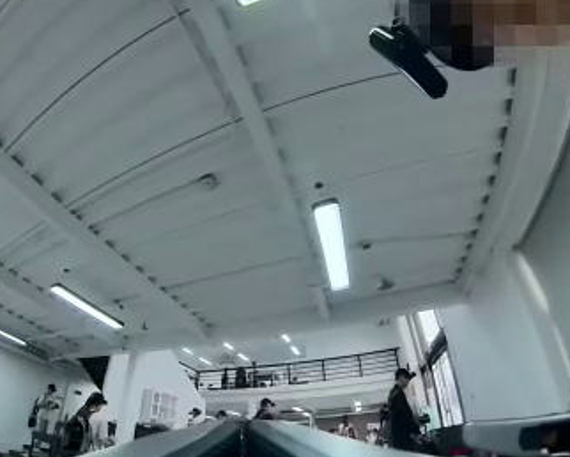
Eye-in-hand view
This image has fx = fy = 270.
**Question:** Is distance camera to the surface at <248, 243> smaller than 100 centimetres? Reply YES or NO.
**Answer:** NO.

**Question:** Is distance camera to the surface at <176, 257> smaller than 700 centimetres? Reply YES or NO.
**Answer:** YES.

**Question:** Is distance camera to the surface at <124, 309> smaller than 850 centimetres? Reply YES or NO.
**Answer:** YES.

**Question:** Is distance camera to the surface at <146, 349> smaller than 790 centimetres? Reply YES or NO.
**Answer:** YES.

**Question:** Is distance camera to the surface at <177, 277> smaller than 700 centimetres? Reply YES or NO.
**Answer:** YES.

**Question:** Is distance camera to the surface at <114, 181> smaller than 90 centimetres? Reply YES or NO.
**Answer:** NO.

